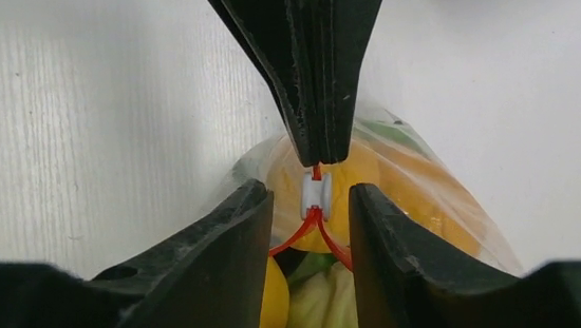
please estimate depth for the spot at 118,90
(in m) No need to be exact. Digits only. 0.35
How far is the spot at 525,220 from me, looking through this camera in m? No need to be exact. Digits only. 0.42
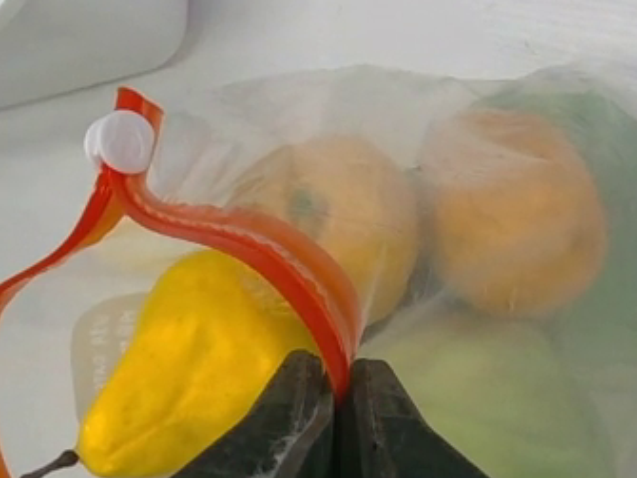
please estimate depth for the spot at 52,16
(in m) No need to be exact. Digits only. 0.41
How far is the spot at 67,44 from me, looking through this camera in m? No need to be exact. Digits only. 0.45
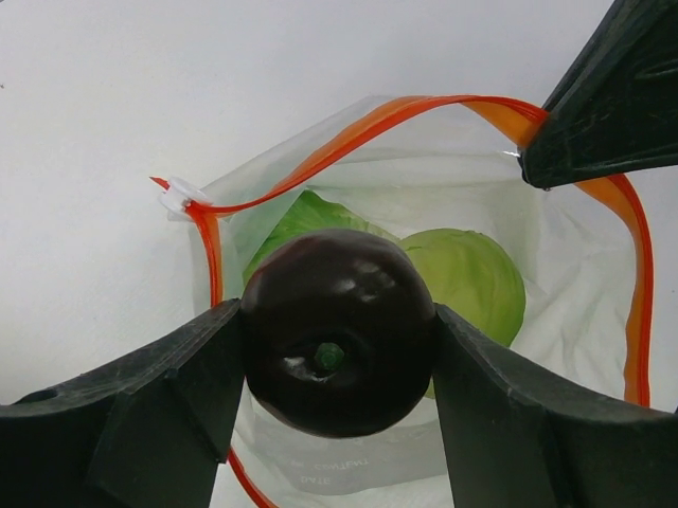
please estimate depth for the spot at 491,472
(in m) No need to be exact. Digits only. 0.08
How far is the spot at 446,35 from me, looking through this camera in m? No need to be exact. Digits only. 0.49
